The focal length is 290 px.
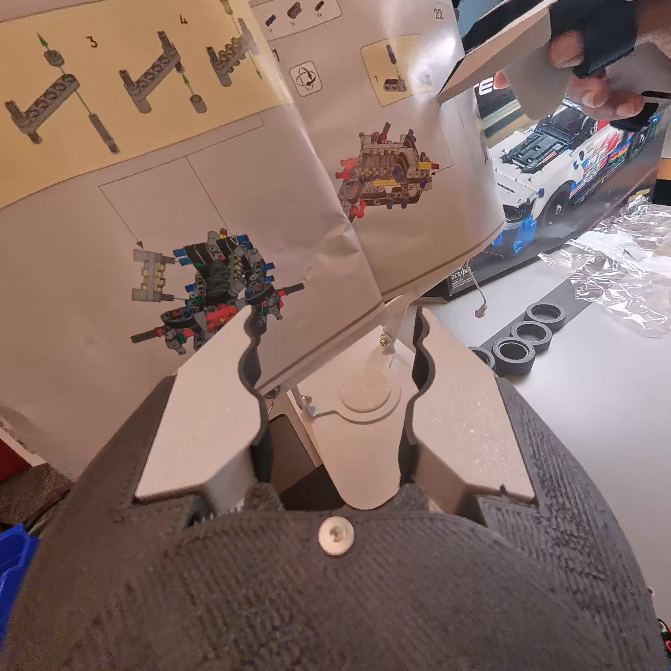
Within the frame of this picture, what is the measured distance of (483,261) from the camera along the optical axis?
40.9cm

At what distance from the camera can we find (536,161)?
35.0 centimetres

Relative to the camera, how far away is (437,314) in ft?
1.43

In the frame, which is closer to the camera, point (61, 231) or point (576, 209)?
point (61, 231)

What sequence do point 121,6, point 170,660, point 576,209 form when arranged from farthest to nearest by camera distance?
point 576,209 > point 121,6 > point 170,660

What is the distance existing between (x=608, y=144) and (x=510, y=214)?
14.9 centimetres

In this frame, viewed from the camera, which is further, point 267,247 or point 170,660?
point 267,247

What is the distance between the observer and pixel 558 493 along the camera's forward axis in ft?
0.20

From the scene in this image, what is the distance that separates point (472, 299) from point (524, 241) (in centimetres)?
10.7

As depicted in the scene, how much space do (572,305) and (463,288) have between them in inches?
5.30

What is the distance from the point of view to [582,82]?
0.20 metres

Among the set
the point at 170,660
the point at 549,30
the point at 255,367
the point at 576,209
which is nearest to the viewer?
the point at 170,660

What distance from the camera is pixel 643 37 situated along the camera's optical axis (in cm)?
16.7

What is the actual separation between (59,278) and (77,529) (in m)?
0.15

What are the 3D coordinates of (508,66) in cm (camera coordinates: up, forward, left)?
(17.2, 18.4, -11.0)

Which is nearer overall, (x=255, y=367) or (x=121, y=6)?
(x=255, y=367)

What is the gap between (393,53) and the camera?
0.18 metres

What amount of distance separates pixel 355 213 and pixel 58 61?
0.513ft

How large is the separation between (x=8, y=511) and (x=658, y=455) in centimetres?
206.7

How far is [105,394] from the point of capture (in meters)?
0.17

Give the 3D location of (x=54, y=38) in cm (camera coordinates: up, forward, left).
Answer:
(12.9, 12.8, 12.1)

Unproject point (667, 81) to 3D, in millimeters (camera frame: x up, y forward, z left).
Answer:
(169, 190, -220)

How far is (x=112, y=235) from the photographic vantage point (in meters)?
0.15
